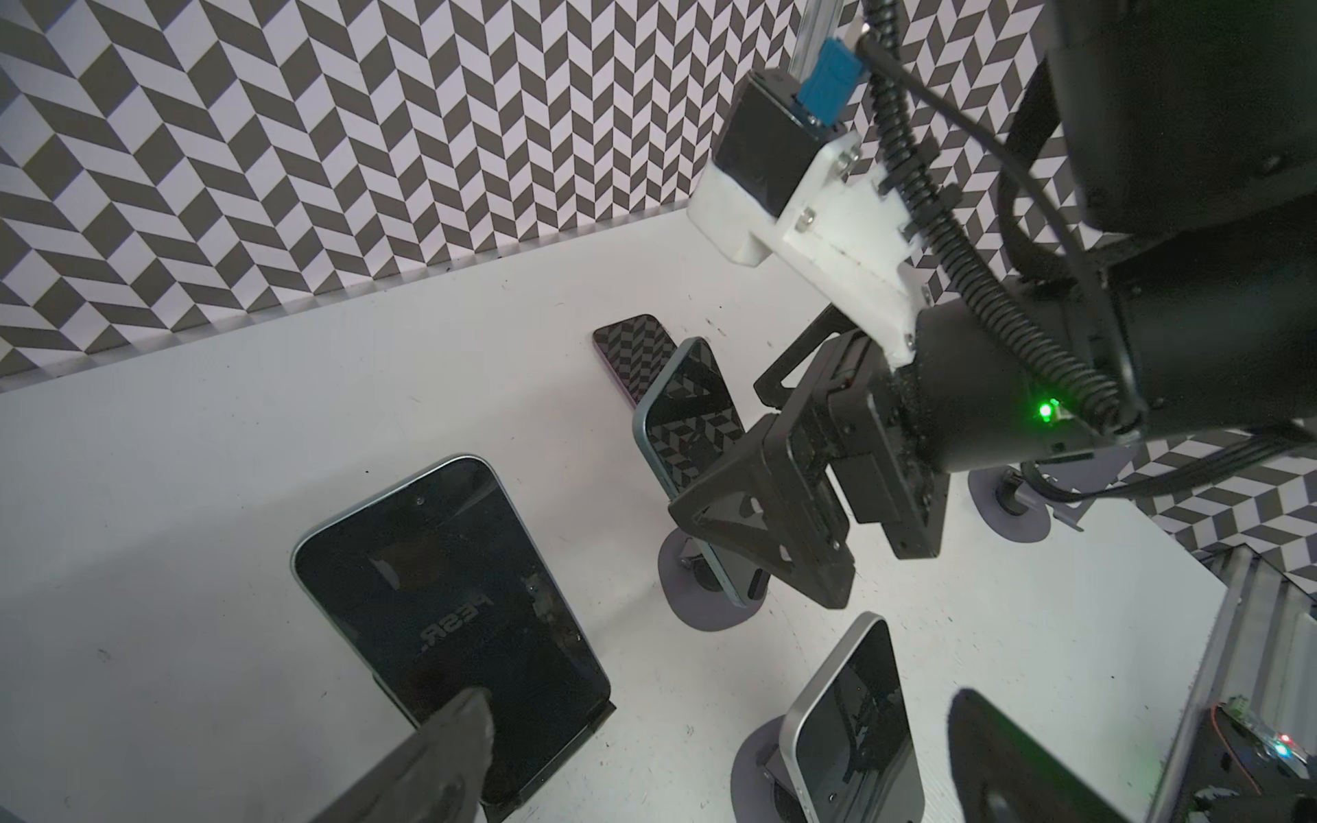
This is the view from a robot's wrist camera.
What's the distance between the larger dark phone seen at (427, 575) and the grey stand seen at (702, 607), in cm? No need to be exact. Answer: 20 centimeters
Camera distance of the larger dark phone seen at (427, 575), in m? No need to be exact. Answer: 0.19 meters
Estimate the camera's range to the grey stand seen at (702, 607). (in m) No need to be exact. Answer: 0.34 meters
